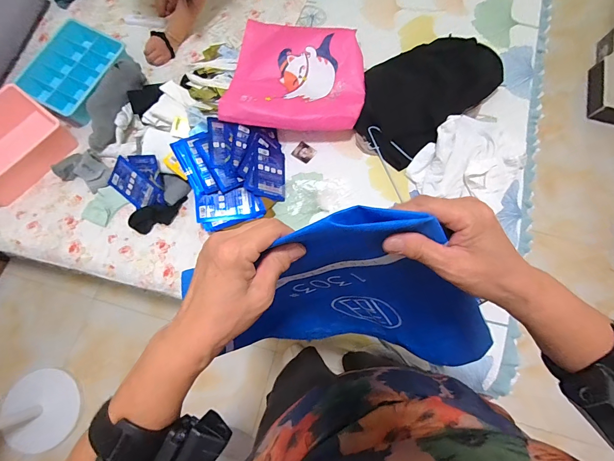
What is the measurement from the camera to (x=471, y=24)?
1164 millimetres

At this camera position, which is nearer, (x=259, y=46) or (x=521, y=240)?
(x=521, y=240)

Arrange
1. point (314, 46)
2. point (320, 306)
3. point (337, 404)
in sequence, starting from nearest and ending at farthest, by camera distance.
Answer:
1. point (337, 404)
2. point (320, 306)
3. point (314, 46)

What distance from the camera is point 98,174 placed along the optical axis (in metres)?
0.985

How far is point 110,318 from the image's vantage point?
52.66 inches

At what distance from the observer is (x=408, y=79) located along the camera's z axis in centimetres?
104.9

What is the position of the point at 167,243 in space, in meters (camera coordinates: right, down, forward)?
(-0.409, 0.037, 0.944)

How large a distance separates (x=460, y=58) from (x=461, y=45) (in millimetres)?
64

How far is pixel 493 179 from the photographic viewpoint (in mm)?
964

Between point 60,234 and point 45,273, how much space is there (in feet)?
1.871

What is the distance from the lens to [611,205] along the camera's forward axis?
145.2cm

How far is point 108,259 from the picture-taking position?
936mm

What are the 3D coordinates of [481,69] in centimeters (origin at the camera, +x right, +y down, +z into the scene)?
(57.5, -53.1, 106.5)

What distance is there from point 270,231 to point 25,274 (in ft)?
5.279

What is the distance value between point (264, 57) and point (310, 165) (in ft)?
1.325

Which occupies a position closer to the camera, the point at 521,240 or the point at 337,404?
the point at 337,404

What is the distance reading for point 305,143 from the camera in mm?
1052

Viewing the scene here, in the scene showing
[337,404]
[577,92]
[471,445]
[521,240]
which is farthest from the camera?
[577,92]

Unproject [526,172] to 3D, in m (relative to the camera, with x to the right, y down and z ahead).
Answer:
(0.693, -0.182, 1.018)

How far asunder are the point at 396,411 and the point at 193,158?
81.5 centimetres

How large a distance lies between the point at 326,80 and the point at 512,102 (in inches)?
24.20

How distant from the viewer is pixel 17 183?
100.6 centimetres

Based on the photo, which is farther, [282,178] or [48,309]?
[48,309]
